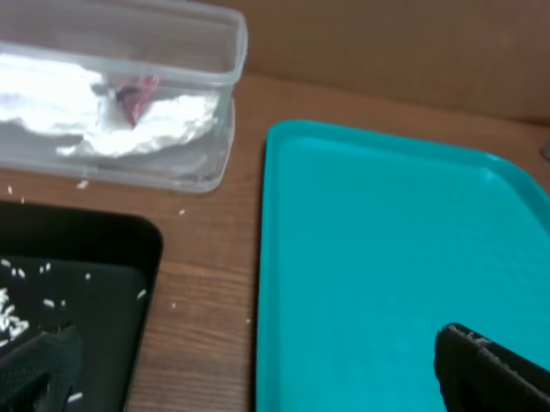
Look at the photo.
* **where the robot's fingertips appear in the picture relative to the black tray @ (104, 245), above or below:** below
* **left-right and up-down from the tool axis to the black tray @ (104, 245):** left 4 in / down 2 in
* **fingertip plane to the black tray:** 5 in
